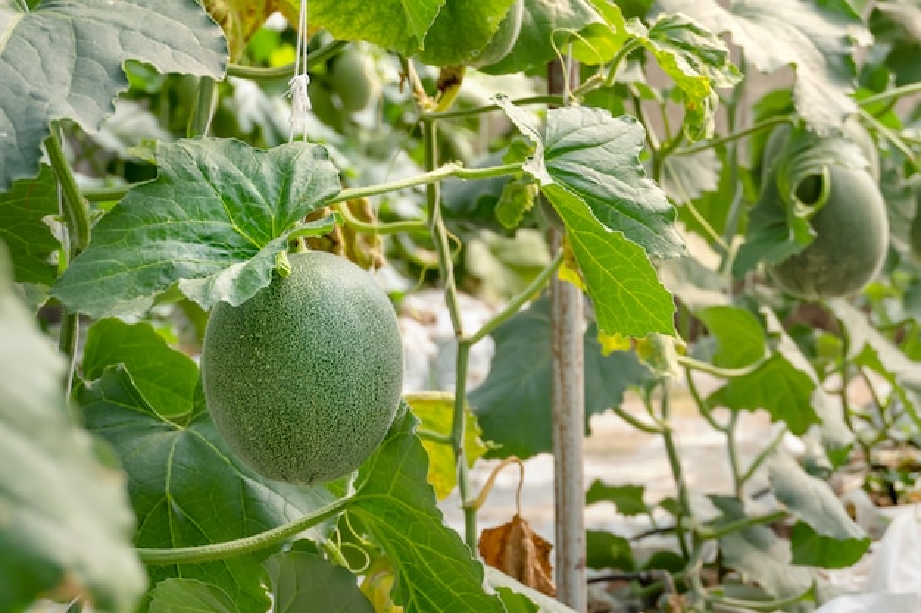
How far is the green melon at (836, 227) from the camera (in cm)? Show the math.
Opposite edges: (869, 173), (798, 297)
Real span ≈ 20.1 cm
Apparent span = √((869 − 798)² + (297 − 173)²) = 143 px
Focal length ≈ 1170 px
Distance from the camera = focal length × real span ÷ apparent span = 1170 × 20.1 ÷ 143 = 164.5 cm
